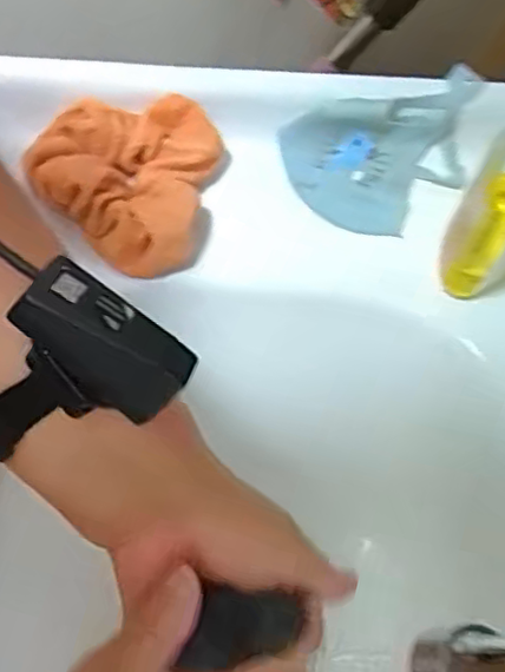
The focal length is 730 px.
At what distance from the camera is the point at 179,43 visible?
1.972 feet

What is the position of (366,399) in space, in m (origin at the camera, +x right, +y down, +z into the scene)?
(0.077, 0.042, 0.506)

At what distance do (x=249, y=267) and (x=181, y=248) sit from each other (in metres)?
0.053

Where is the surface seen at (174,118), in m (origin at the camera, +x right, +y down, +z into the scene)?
(-0.050, -0.138, 0.450)

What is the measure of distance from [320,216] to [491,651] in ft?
1.064

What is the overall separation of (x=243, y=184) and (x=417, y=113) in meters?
0.121

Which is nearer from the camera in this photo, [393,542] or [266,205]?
[266,205]

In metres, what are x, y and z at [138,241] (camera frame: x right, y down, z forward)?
(-0.069, -0.058, 0.435)

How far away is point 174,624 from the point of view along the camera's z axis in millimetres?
319

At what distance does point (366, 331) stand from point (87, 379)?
0.778 feet

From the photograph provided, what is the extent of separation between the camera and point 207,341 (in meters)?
0.491

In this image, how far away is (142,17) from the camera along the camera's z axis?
0.590m

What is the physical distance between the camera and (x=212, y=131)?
45.5 cm

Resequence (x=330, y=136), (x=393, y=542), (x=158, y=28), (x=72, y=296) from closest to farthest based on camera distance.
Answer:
(x=72, y=296)
(x=330, y=136)
(x=393, y=542)
(x=158, y=28)

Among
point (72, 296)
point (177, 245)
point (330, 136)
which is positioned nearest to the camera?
point (72, 296)

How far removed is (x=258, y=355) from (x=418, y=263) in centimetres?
12.0

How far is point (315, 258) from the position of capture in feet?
1.548

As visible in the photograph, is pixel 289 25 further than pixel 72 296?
Yes

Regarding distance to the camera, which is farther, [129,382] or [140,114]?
[140,114]

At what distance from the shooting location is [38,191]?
0.424 m

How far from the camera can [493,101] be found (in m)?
0.476

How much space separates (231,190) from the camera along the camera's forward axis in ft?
1.568

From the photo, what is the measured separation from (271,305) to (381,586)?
8.90 inches
